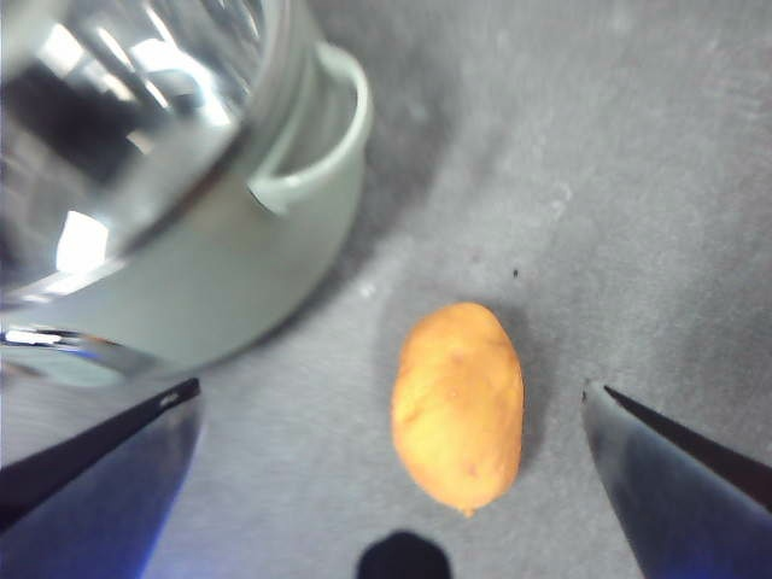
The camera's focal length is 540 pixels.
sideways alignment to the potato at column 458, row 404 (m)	right 0.028
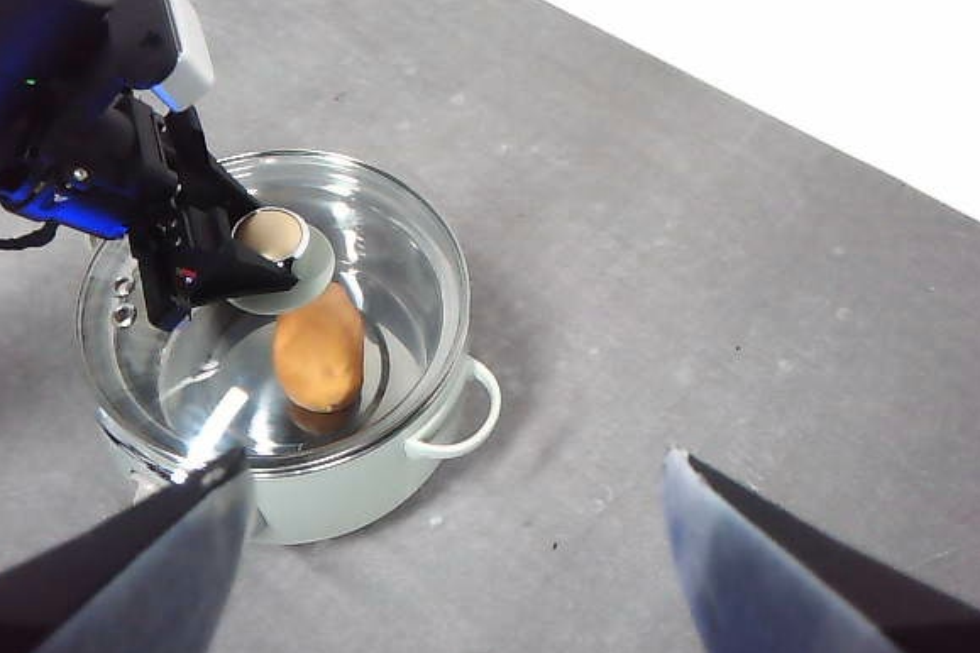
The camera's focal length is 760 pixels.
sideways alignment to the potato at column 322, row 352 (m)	left 0.088
